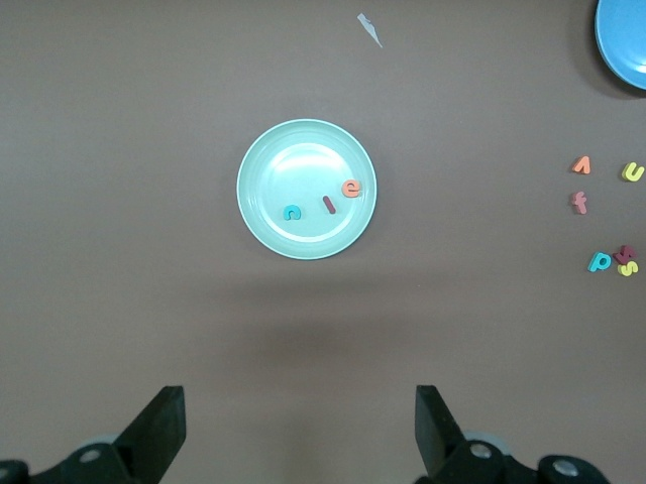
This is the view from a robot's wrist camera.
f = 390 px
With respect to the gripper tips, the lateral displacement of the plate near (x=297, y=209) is 1.3 inches to the left.
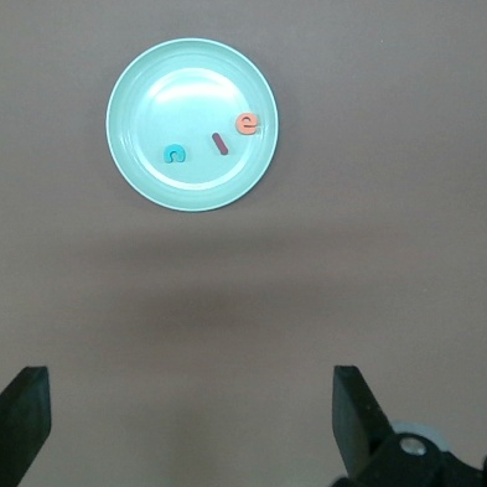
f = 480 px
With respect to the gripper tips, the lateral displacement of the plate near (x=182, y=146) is 1.5 inches to the left.
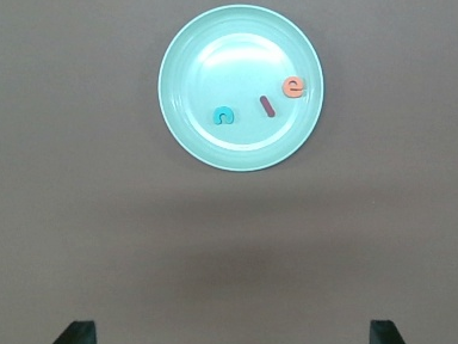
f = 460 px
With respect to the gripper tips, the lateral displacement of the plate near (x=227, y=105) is 1.4 inches to the left.
